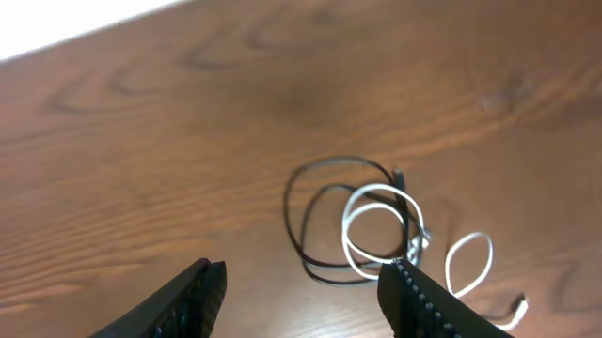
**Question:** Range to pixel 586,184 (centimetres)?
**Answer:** 37.7 centimetres

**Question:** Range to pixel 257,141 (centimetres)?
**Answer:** 40.0 centimetres

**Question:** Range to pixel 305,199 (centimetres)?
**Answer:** 38.3 centimetres

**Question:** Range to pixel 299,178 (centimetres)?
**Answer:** 38.9 centimetres

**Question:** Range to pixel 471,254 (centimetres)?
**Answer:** 36.4 centimetres

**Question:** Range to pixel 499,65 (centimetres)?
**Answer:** 41.4 centimetres

